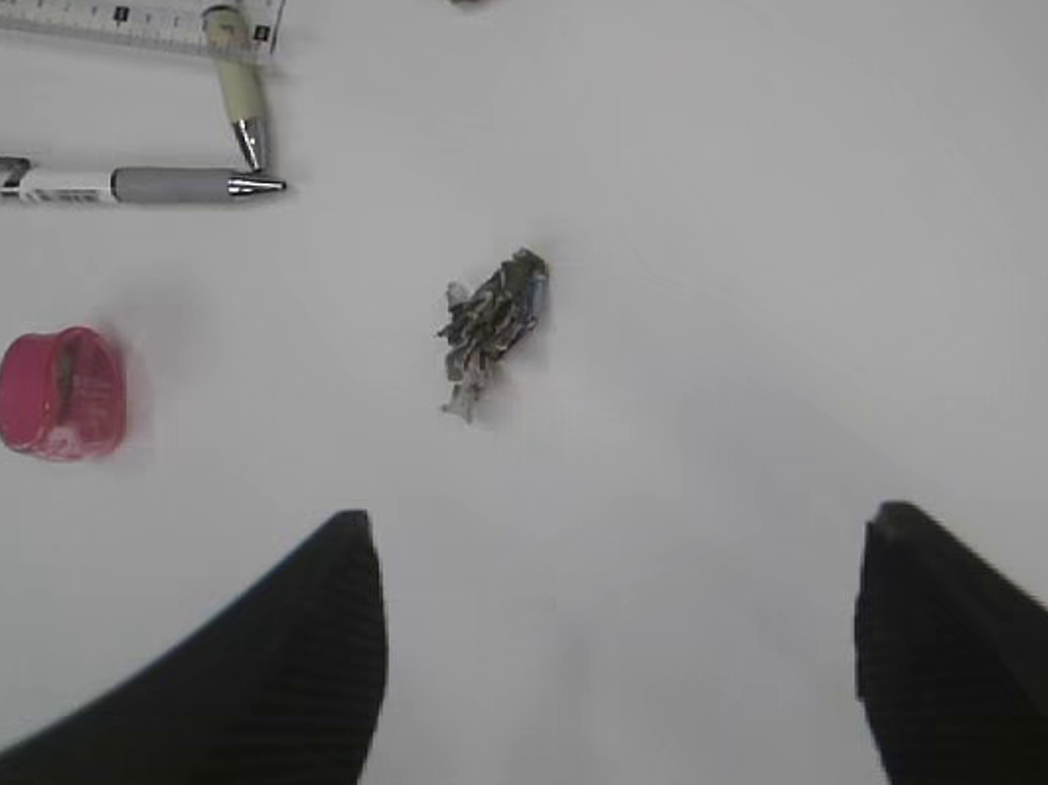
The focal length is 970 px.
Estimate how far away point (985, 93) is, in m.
0.30
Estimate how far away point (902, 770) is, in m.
0.10
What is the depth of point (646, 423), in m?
0.30
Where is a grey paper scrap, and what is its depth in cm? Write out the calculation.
Location: (492, 318)
Edge pixels: (446, 371), (532, 252)
Apparent size = sqrt((532 - 446)**2 + (371 - 252)**2) = 147 px
Physical size ~ 4.5 cm
Depth = focal length * physical size / apparent size = 970 * 4.5 / 147 = 29.7 cm
